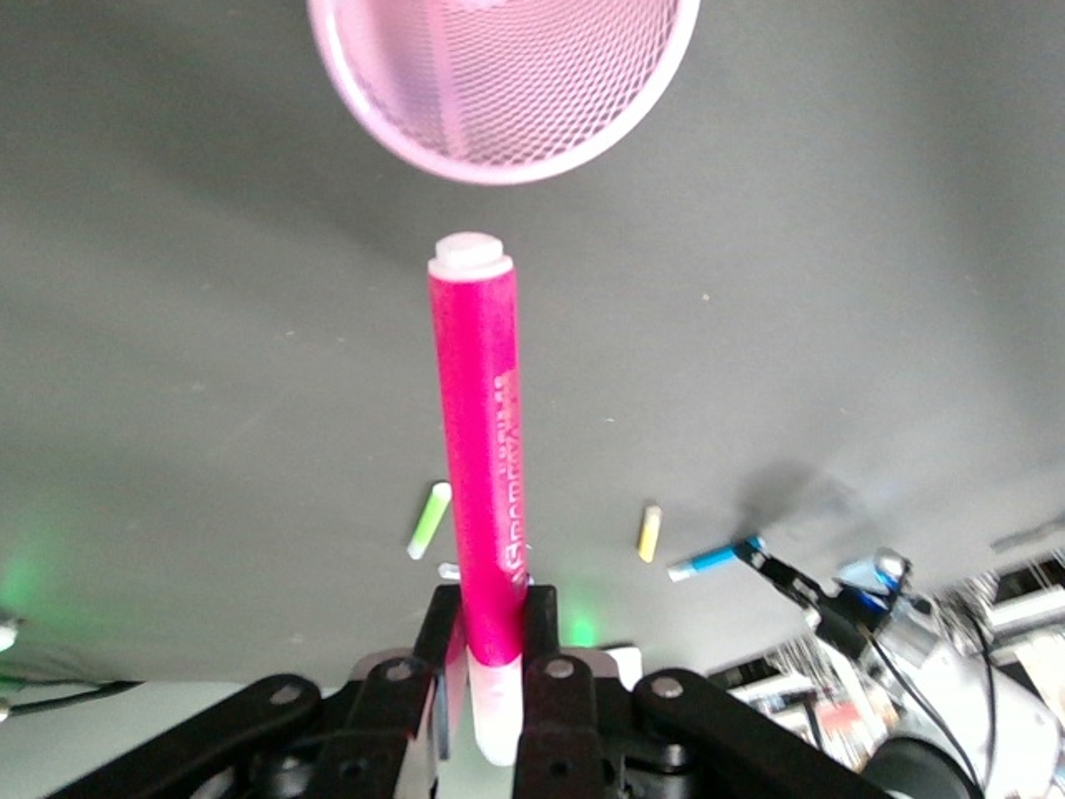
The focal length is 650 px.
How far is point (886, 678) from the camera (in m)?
0.660
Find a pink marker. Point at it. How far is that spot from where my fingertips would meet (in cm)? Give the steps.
Where the fingertips would meet: at (497, 650), depth ≈ 16.4 cm
Pink marker: at (471, 273), depth ≈ 10.3 cm
Ahead = object depth − fingertip depth = 10.3 − 16.4 = -6.1 cm
Right of the fingertips ≈ 0.0 cm
Down from the fingertips ≈ -8.4 cm
Distance = √(ahead² + right² + down²) = √((-6.1)² + 0.0² + (-8.4)²) = 10.4 cm
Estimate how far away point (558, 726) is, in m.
0.098
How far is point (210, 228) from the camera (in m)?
0.283
